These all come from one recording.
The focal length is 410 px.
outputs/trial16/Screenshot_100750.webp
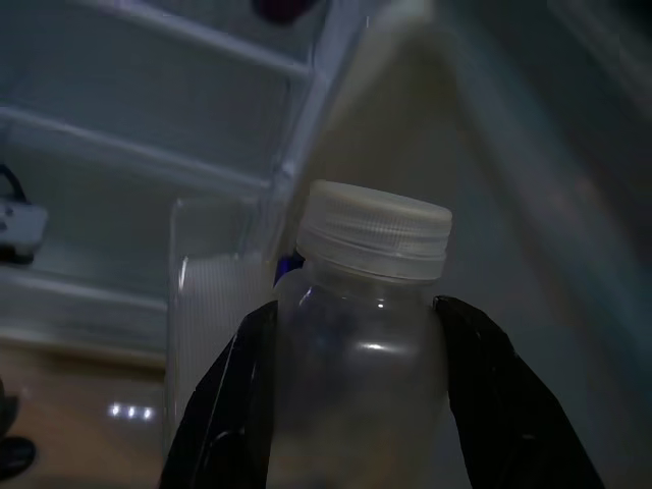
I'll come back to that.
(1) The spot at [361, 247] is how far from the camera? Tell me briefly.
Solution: Looks like 89 mm.
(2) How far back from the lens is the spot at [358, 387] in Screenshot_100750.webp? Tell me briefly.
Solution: Maybe 94 mm.
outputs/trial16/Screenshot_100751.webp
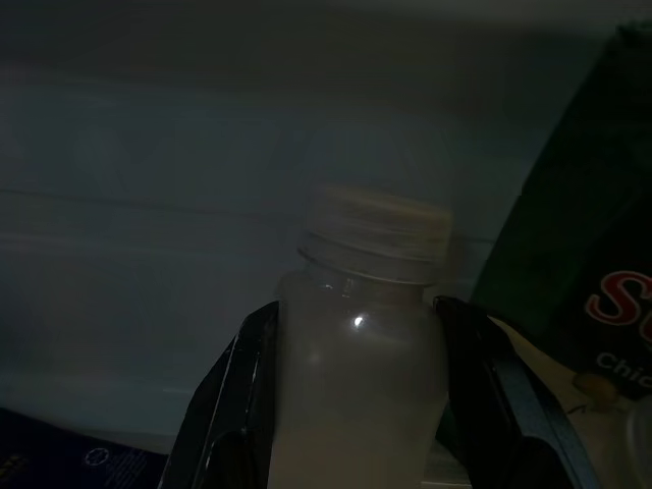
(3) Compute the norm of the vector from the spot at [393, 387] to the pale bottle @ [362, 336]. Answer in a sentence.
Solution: That's roughly 11 mm.
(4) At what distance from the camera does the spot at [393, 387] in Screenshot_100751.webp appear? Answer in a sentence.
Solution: It's about 78 mm away.
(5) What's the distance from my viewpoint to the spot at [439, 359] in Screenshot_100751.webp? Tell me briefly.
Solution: Maybe 77 mm.
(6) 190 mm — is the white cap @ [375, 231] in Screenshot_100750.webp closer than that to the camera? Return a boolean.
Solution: True
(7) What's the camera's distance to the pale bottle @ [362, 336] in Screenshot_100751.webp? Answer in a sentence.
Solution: The camera is 79 mm from the pale bottle @ [362, 336] in Screenshot_100751.webp.
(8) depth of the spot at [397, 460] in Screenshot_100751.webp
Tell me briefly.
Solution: 84 mm or so.
